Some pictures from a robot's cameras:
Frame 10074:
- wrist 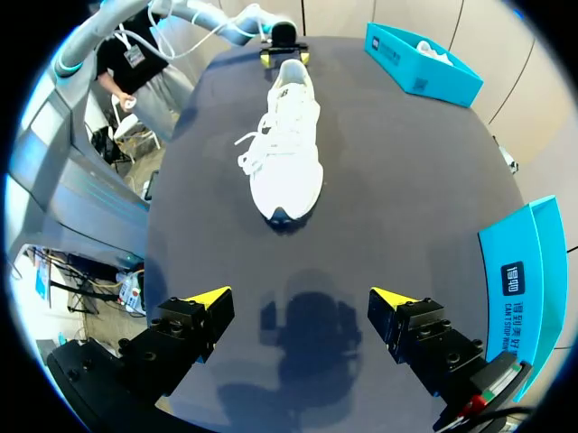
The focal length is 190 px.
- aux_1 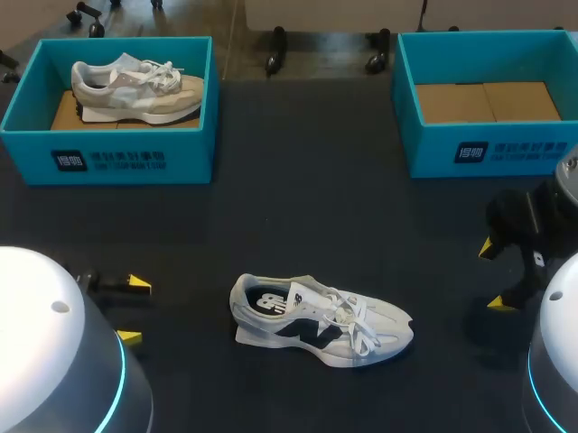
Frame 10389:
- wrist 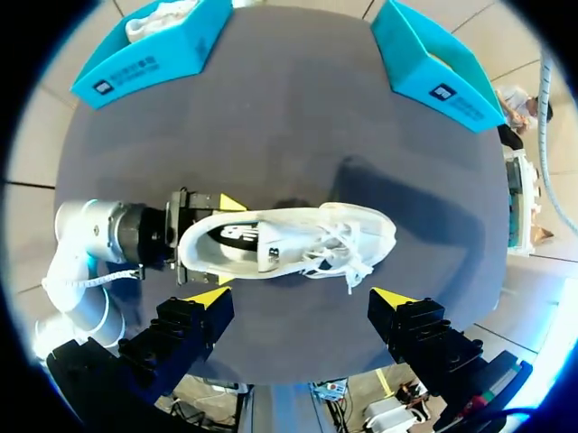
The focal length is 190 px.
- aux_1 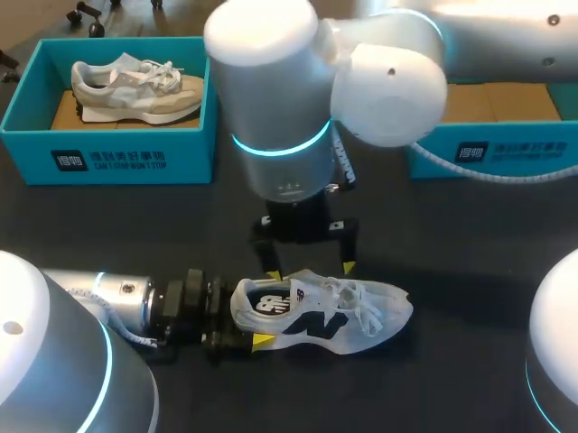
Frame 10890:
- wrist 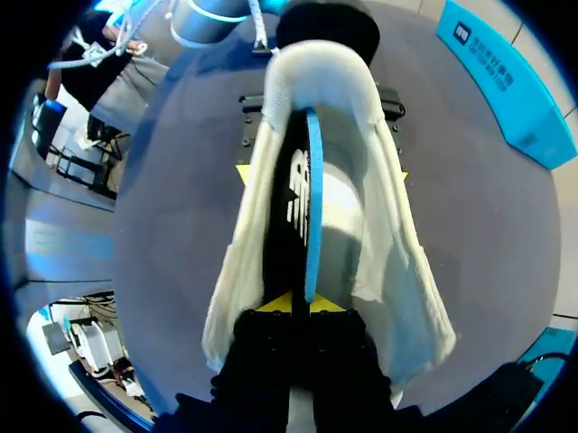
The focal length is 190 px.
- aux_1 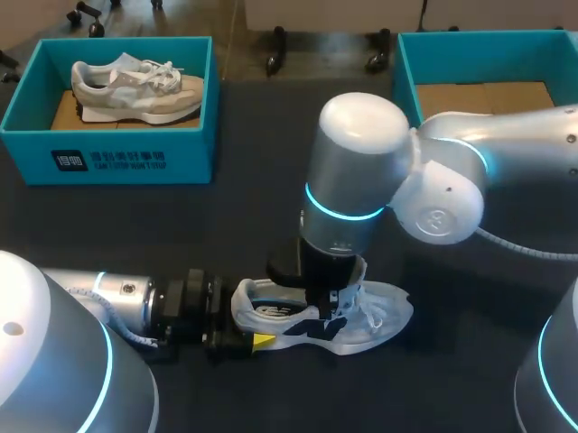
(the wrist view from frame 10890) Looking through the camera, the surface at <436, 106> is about 17 centimeters away.
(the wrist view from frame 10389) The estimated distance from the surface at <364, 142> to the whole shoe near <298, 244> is 23 centimeters.
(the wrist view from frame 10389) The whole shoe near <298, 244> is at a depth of 20 centimeters.
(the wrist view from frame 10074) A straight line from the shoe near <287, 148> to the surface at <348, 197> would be 12 centimeters long.
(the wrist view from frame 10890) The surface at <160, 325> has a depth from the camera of 16 centimeters.
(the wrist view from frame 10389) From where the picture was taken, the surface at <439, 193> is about 33 centimeters away.
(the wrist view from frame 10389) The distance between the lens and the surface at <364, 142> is 30 centimeters.
